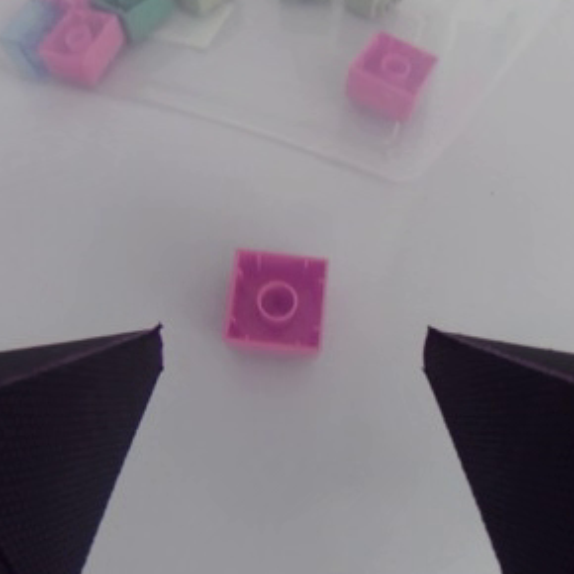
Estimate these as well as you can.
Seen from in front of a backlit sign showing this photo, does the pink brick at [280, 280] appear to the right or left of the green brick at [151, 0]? right
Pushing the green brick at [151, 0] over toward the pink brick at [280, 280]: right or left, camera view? right
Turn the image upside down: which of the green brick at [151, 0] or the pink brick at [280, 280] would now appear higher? the pink brick
